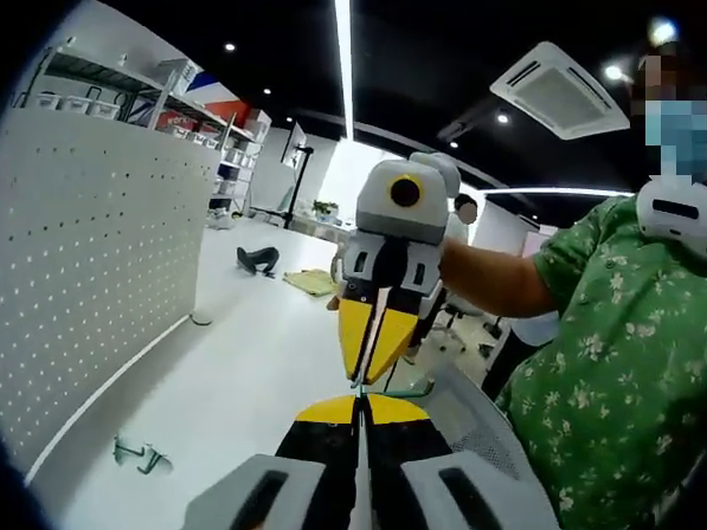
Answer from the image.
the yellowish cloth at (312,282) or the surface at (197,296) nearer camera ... the surface at (197,296)
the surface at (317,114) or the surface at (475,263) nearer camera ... the surface at (475,263)
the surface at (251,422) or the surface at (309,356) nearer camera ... the surface at (251,422)
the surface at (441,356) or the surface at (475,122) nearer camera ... the surface at (441,356)
